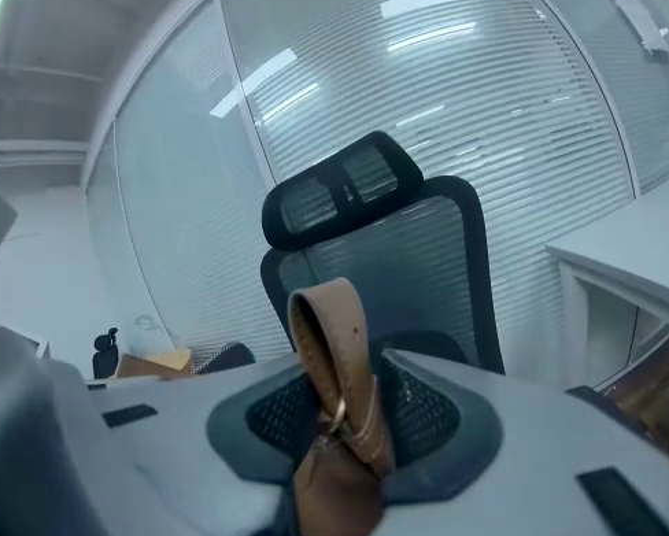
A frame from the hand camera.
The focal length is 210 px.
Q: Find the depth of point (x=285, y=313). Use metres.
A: 0.525 metres
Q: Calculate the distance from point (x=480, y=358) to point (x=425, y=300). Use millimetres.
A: 168 millimetres
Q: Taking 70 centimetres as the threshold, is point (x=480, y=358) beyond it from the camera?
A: no
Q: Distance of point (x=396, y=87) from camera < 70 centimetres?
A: yes
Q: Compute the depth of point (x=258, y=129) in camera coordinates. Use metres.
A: 0.561 metres
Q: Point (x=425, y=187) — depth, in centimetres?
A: 37.4 centimetres
